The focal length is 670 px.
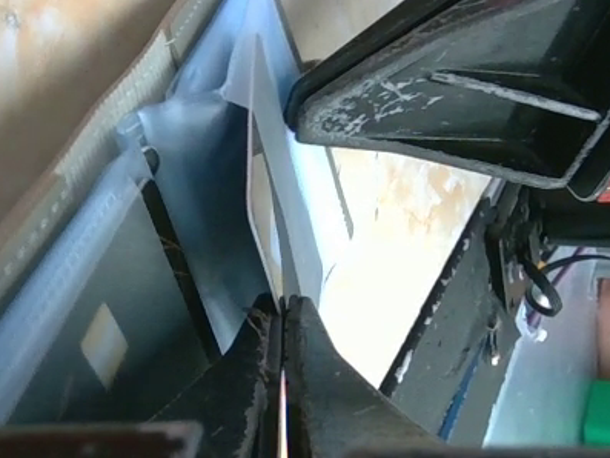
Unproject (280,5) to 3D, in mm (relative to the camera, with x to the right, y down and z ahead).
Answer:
(-7, -61, 179)

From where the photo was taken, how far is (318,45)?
0.206m

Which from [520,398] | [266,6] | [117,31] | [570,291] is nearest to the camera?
[117,31]

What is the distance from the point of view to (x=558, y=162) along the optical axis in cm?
18.7

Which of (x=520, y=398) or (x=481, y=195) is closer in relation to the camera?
(x=481, y=195)

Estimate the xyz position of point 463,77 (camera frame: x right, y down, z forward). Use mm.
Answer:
(39, -38, 165)

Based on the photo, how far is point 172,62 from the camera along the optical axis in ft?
0.443

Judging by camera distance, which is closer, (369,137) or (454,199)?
(369,137)

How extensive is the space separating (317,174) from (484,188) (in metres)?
0.209

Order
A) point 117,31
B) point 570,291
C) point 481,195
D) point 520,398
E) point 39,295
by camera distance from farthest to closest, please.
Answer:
point 570,291
point 520,398
point 481,195
point 117,31
point 39,295

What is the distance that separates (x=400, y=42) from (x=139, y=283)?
0.085 m

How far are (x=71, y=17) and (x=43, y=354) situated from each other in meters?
0.063

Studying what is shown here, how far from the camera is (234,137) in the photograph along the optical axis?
5.64 inches

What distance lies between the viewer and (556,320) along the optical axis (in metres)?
0.582

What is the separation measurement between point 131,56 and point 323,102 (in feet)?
0.156

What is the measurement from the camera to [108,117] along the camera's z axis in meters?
0.119

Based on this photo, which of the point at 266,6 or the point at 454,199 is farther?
the point at 454,199

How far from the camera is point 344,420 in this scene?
0.084m

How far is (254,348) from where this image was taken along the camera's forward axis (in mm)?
112

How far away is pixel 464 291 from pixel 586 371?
18.98 inches

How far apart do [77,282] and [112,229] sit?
0.012m

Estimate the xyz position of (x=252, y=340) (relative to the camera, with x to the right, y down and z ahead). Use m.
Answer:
(-0.009, 0.019, 0.116)

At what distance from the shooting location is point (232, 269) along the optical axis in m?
0.148
